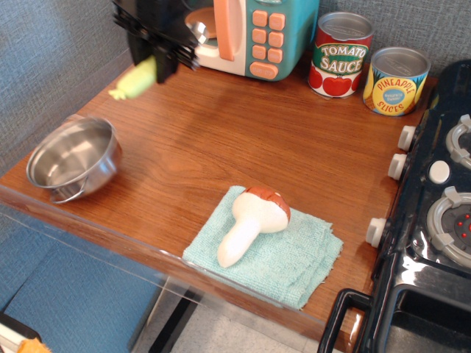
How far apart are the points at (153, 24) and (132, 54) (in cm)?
5.9
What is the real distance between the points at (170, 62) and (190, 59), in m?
0.025
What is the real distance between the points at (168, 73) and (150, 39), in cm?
4.2
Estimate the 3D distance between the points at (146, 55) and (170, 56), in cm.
5.0
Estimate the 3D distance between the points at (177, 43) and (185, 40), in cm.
0.8
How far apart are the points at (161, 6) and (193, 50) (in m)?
0.048
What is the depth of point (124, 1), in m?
0.441
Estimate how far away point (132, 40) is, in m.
0.450
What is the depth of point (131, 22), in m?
0.445
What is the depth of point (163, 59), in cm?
44.0
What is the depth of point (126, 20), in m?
0.453
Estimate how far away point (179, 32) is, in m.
0.426
